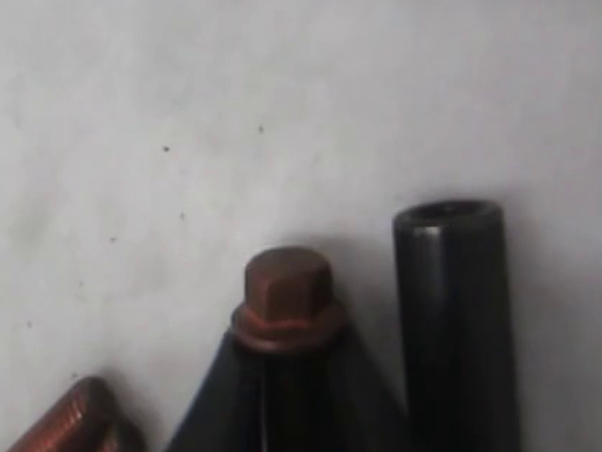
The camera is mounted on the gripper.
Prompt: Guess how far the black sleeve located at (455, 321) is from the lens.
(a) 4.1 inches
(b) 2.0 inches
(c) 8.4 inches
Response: a

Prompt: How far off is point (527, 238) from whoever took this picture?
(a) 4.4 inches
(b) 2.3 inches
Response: a

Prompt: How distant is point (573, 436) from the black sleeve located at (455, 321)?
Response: 1.2 inches.

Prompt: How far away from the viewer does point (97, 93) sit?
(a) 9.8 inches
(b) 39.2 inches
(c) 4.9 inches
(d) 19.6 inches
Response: c

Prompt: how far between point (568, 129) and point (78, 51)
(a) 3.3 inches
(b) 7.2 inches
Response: a

